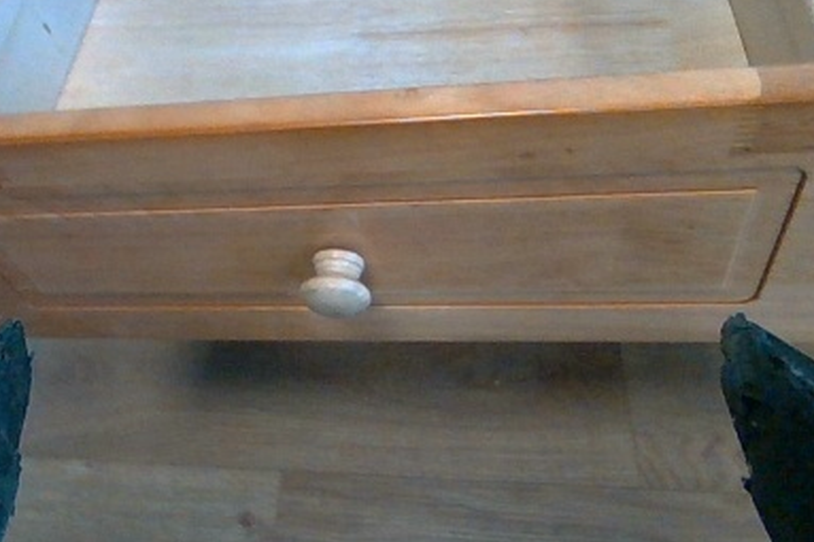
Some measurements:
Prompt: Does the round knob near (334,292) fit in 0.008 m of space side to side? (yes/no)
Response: no

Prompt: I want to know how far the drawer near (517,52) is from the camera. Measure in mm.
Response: 398 mm

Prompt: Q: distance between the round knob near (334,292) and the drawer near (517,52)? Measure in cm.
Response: 17.2 cm

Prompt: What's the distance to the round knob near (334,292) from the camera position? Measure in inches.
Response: 11.3 in

